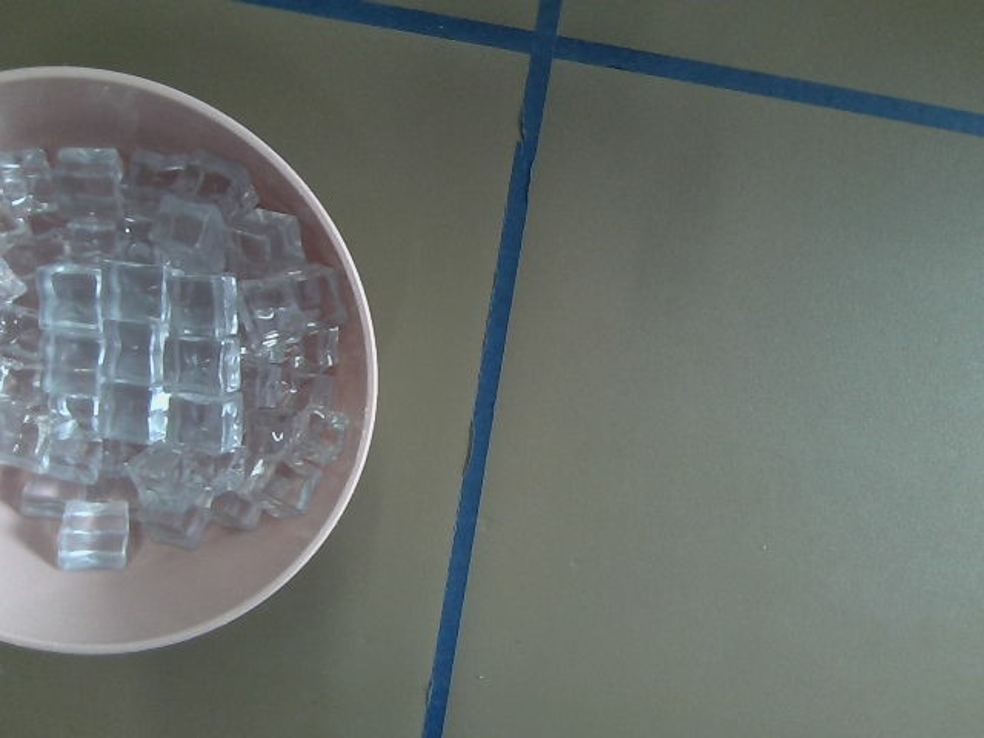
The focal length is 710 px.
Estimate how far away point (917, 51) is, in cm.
33.6
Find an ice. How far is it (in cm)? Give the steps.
Position in the image: (94, 534)
Opposite edges: (93, 501), (93, 568)
Size in the image = 568 − 501 = 67 px
Real size ≈ 2.7 cm
Distance = focal length × real size ÷ size in the image = 710 × 2.7 ÷ 67 = 28.6 cm
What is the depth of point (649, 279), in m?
0.34
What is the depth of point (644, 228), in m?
0.34
